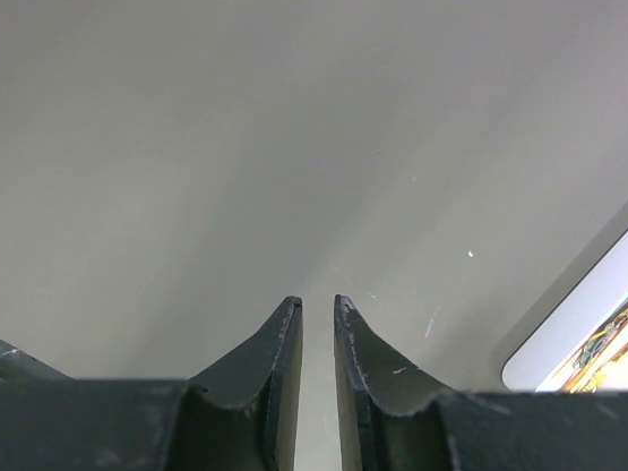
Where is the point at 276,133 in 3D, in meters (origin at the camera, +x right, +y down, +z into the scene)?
(-0.022, -0.061, 0.266)

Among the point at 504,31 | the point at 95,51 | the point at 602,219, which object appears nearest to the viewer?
the point at 95,51

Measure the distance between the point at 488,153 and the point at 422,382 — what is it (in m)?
0.246

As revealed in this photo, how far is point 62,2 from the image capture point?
23.3 centimetres

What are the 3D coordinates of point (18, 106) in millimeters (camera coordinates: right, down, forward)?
(-162, -70, 241)

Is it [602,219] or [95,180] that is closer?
[95,180]

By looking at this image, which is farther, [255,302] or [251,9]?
[255,302]

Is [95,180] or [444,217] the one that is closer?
[95,180]

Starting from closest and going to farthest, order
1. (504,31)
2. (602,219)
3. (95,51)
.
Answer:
(95,51), (504,31), (602,219)

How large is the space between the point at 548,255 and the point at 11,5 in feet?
1.185

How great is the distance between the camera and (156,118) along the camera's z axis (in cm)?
25.4

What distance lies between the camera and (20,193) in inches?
9.91

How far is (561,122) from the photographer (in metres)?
0.293

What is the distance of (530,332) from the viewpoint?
32.9 cm

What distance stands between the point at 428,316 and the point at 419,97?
14.8 centimetres

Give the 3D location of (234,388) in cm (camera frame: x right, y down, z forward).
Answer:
(-1.3, 2.6, 7.3)

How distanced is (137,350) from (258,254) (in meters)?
0.102

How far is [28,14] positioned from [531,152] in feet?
1.005

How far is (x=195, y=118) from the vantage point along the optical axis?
25.7 cm

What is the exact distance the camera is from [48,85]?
241 millimetres

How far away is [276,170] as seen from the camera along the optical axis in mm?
271

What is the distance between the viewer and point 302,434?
320 millimetres

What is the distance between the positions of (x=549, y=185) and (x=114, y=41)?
0.936 feet
